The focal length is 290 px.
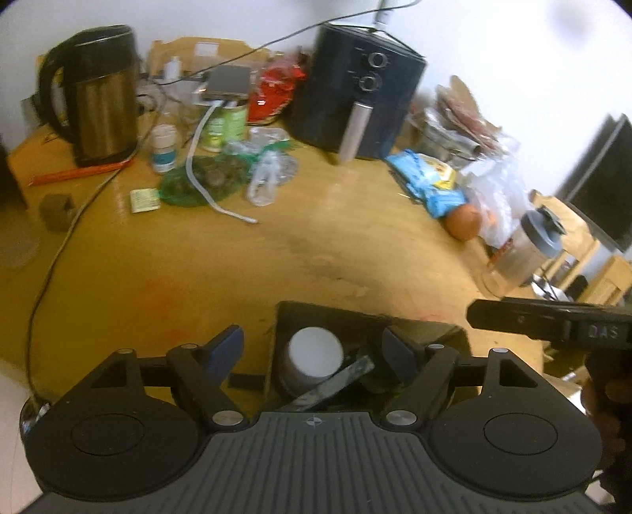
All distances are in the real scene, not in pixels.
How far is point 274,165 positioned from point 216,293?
0.264 metres

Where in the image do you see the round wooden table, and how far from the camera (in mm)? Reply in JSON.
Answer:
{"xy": [277, 253], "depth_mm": 417}

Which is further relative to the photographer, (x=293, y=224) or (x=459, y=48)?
(x=459, y=48)

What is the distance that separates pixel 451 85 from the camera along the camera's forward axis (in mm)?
607

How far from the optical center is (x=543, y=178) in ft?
3.137

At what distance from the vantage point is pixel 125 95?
1.280 feet

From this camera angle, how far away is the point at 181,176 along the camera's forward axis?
1.327 feet

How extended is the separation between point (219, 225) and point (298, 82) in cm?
38.7

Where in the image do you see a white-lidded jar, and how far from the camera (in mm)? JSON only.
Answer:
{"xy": [315, 353], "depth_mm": 268}

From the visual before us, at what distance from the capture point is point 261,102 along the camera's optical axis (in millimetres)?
619

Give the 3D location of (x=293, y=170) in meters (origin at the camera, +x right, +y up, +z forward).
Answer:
(-0.038, 0.181, 0.546)

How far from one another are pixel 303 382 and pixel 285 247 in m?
0.217

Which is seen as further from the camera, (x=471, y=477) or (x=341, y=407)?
(x=341, y=407)

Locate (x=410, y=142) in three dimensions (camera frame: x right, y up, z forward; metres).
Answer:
(0.267, 0.335, 0.729)

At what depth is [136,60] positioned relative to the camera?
1.191 ft

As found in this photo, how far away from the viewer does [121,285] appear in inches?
12.51

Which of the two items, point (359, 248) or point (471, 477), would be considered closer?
point (471, 477)

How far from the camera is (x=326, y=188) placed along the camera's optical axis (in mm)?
547

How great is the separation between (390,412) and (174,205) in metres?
0.448

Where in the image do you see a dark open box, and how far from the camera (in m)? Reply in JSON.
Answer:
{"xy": [356, 320], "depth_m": 0.307}
